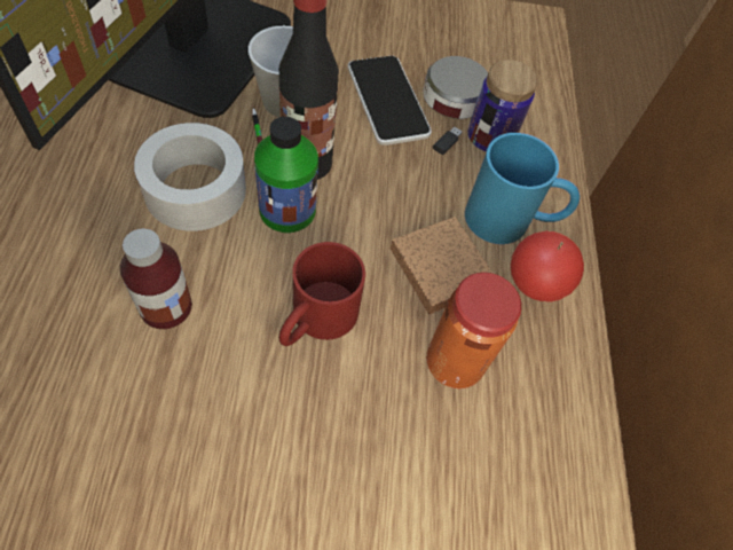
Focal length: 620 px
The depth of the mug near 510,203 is 637mm.
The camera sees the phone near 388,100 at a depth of 789mm.
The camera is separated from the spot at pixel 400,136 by 759mm.
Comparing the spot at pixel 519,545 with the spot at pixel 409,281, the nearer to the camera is the spot at pixel 519,545.
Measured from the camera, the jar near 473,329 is 501mm away.
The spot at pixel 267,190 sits 625mm from the camera.
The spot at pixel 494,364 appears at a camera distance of 622mm.
